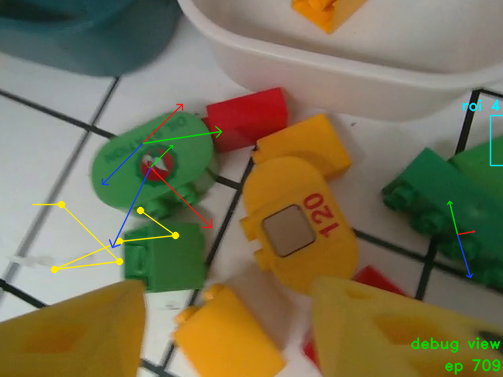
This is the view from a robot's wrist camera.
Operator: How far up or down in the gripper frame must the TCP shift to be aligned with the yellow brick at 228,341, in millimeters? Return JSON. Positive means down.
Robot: {"down_mm": 61}
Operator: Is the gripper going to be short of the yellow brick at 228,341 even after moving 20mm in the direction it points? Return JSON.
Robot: {"estimate": true}
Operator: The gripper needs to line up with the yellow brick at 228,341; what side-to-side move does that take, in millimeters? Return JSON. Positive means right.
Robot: {"right_mm": 2}
